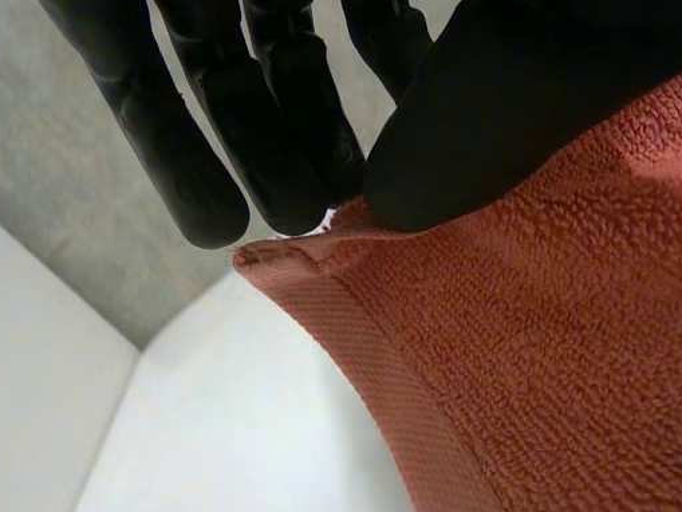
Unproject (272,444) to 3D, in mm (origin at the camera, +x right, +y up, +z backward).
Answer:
(-33, -90, -255)

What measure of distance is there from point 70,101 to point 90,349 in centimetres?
24.3

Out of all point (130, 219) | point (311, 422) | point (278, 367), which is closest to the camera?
point (311, 422)

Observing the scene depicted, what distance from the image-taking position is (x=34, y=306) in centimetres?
49.2

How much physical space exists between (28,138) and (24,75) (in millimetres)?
60

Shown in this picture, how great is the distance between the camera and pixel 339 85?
54.4 cm

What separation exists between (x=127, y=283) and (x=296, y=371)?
13.95 inches

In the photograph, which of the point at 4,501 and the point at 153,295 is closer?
the point at 4,501

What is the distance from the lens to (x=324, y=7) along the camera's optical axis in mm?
518

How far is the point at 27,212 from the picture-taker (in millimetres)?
542

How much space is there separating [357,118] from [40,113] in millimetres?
314

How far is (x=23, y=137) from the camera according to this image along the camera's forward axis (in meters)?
0.518

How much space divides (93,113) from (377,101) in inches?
11.30

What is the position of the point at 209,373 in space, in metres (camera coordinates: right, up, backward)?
(-0.097, -0.087, -0.394)

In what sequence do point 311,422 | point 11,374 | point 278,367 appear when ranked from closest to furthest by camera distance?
point 311,422, point 278,367, point 11,374

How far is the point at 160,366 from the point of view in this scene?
1.631 feet

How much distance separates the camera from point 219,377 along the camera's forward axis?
37.6 cm

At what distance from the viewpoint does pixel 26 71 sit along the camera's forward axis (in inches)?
19.68

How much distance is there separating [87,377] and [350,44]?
0.408 meters

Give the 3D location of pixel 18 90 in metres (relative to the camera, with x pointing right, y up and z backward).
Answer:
(-0.311, 0.159, -0.505)

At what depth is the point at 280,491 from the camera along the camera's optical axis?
0.730 feet

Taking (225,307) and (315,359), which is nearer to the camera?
(315,359)

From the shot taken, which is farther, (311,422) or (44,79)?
(44,79)
